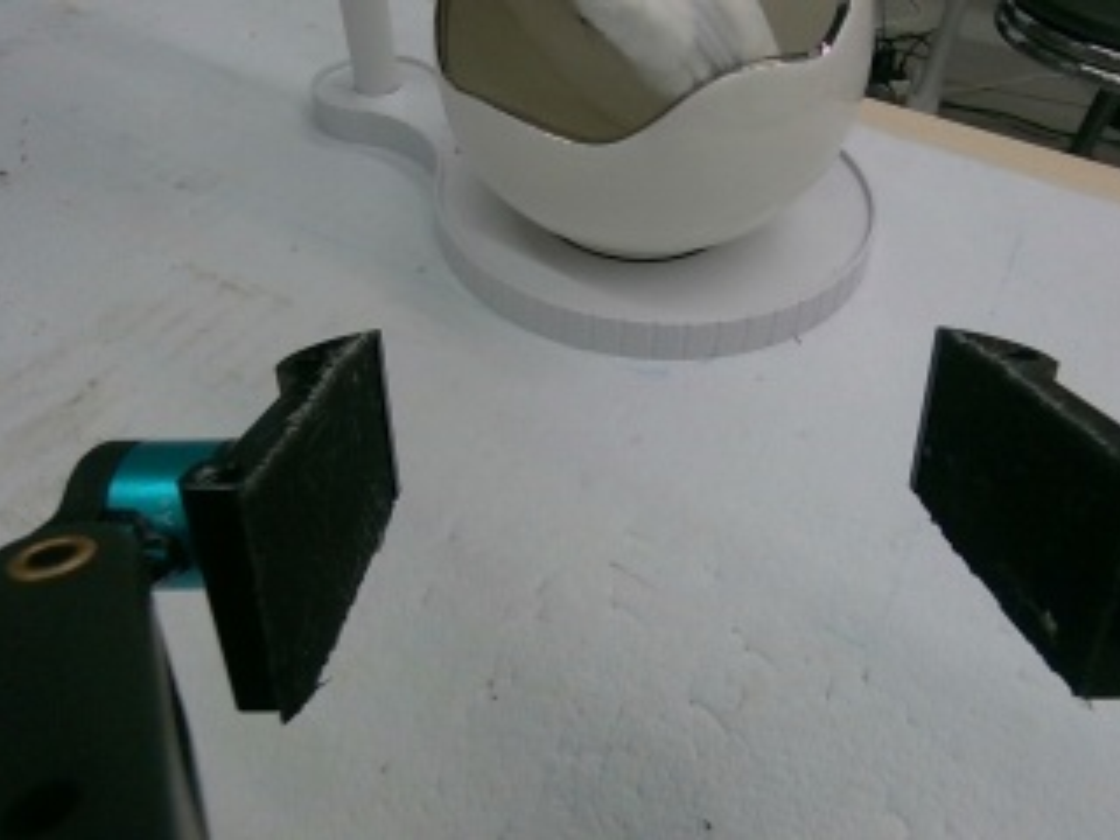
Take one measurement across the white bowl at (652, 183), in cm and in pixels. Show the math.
True size ≈ 11.7 cm
Opposite edges: (453, 129), (848, 129)
Size in pixels = 848 - 453 = 395 px
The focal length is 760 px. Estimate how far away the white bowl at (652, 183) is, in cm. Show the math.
Distance from the camera = focal length · true size / size in pixels = 760 · 11.7 / 395 = 22.5 cm
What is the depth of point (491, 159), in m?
0.226
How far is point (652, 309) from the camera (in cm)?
24.3
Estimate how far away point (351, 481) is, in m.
0.098
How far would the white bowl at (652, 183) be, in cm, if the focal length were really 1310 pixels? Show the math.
Distance from the camera = focal length · true size / size in pixels = 1310 · 11.7 / 395 = 38.8 cm
